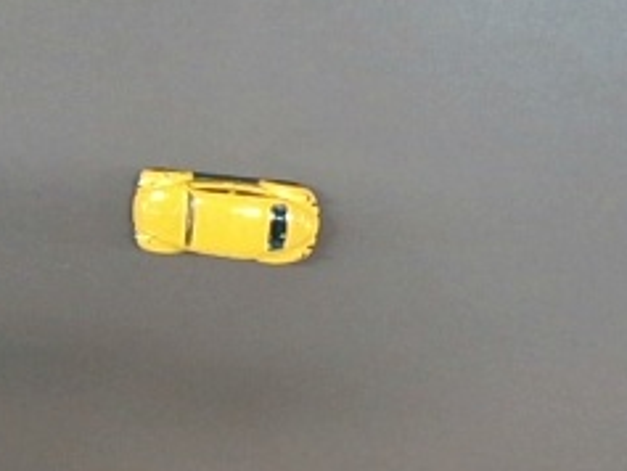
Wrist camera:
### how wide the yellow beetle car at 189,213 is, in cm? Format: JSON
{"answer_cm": 4.5}

